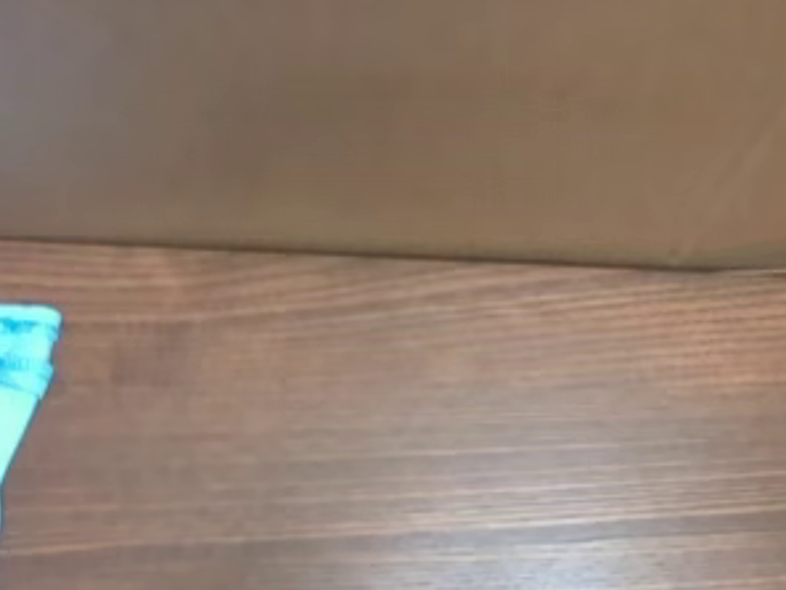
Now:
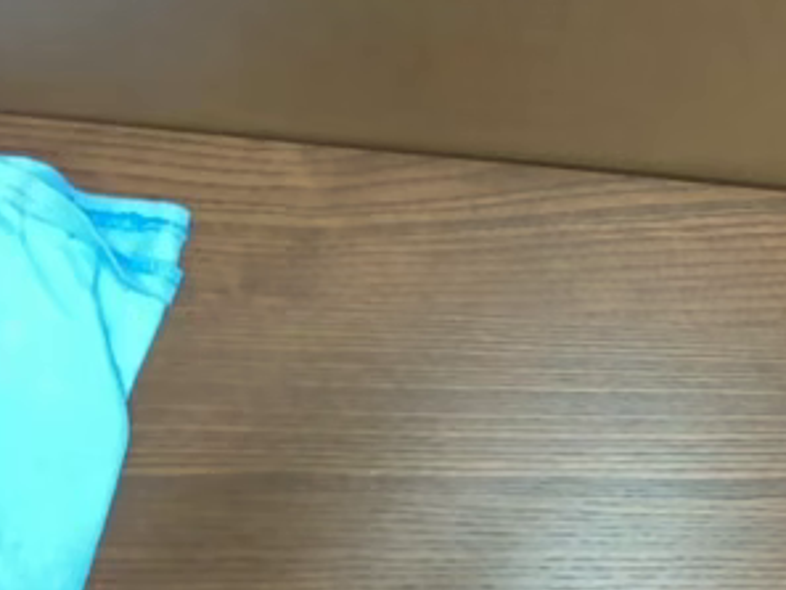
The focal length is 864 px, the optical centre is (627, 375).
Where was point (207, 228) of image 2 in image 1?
[77, 328]
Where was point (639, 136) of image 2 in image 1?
[473, 227]
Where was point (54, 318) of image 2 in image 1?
out of view
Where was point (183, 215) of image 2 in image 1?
[54, 317]
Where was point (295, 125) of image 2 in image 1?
[159, 233]
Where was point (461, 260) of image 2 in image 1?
[318, 344]
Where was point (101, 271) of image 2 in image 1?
out of view
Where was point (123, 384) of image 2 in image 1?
out of view
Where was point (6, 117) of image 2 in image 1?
out of view
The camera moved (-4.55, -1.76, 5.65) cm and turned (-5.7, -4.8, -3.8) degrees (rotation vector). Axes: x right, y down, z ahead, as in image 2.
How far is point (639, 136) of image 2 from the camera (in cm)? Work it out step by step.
In image 1: (473, 227)
Lens distortion: small
Without the rotation = (473, 227) rotated by (5.7, 4.8, 3.8) degrees = (557, 131)
Shift in x = 557 - 639 = -82 px
Pixels from centre = 557 - 627 = -70 px
Depth = (focal length × move right - pixels from centre × move ahead) / shift = (864 × (-4.55) - (-70) × 5.65) / (-82) = (-3931.2 - (-395.5)) / (-82) = -3535.7 / (-82) = 43.1 cm
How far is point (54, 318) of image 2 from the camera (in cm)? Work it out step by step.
In image 1: out of view, so can't triangulate
Estimated depth ≈ 36.5 cm
